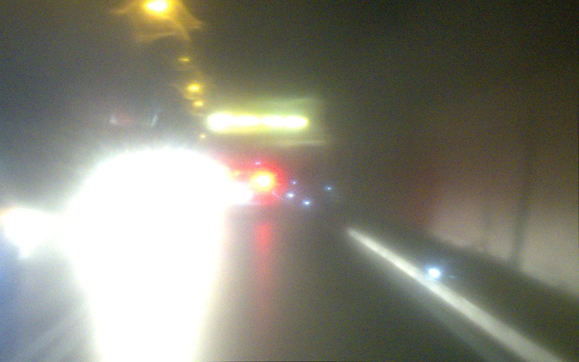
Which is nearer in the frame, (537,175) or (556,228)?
(556,228)

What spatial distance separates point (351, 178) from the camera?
253ft

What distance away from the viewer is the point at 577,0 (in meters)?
11.2

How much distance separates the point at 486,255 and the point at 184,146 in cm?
6249

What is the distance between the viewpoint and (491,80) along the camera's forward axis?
1609 cm

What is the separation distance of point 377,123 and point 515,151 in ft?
206

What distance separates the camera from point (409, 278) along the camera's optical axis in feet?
44.8

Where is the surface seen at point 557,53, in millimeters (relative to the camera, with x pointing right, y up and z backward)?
(3255, 1484, -12482)

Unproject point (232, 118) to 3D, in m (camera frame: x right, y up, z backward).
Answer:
(-4.11, 4.34, -76.76)

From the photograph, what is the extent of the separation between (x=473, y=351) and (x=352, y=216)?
68661 mm

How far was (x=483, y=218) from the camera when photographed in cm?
1659

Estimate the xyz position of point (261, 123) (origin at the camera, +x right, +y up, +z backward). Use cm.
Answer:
(-198, 398, -7699)

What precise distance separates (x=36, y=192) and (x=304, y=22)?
66083 millimetres

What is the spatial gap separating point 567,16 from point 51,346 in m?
6.82

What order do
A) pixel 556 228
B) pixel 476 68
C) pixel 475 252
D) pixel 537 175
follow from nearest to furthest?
pixel 556 228 < pixel 537 175 < pixel 475 252 < pixel 476 68

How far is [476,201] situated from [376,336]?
8.33 m

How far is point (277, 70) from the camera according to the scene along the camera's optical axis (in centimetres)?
7670

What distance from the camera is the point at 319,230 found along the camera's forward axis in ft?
253

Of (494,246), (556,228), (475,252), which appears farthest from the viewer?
(475,252)

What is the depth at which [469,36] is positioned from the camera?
16786mm

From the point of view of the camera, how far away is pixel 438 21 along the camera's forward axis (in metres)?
18.7

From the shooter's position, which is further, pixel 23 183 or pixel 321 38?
pixel 321 38

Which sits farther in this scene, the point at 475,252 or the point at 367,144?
the point at 367,144
